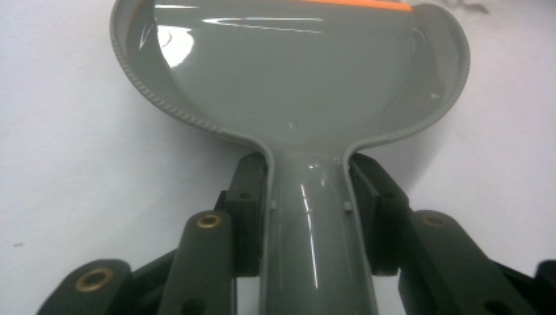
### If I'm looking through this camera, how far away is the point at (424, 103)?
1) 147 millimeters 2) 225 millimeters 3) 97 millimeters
1

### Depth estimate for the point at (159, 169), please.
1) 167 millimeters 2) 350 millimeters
1

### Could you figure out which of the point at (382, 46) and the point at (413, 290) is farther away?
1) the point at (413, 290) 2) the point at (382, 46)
2

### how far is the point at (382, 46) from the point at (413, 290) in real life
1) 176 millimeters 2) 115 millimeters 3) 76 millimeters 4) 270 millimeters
1

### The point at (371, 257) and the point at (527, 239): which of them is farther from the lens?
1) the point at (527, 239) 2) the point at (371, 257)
1

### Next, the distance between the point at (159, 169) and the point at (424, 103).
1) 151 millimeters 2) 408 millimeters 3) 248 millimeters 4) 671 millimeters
1

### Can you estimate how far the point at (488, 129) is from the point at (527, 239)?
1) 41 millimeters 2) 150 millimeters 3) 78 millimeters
3

